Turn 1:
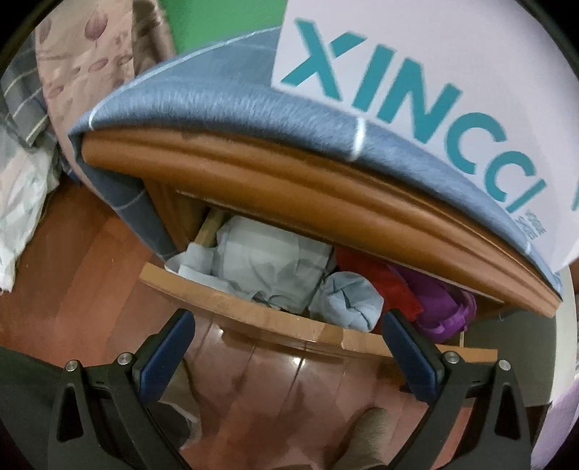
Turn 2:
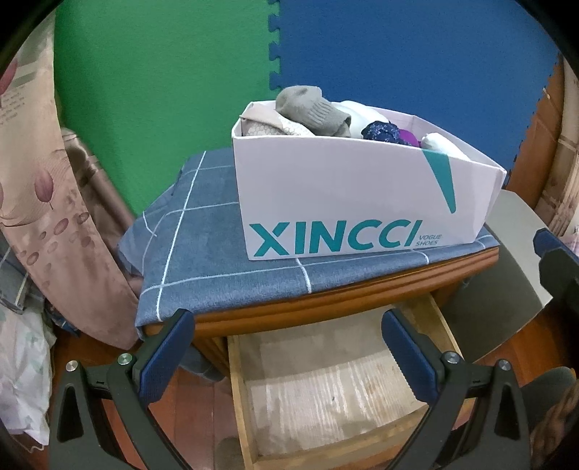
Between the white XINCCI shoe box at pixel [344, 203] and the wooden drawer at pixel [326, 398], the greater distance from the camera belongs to the wooden drawer.
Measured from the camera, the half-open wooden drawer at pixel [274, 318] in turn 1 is 13 cm away.
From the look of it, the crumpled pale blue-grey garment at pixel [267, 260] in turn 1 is 23 cm from the camera.
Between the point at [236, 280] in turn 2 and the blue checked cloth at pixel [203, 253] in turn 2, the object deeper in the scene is the blue checked cloth at pixel [203, 253] in turn 2.
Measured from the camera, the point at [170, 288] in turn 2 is 18 cm away.
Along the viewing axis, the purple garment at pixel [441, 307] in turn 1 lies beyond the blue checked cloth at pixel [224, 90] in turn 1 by 11 cm.
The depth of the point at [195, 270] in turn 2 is 20 cm.
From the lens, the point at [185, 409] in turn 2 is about 46 cm away.
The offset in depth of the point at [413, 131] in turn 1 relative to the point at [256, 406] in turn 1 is -31 cm.
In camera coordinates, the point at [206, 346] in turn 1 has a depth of 45 cm.
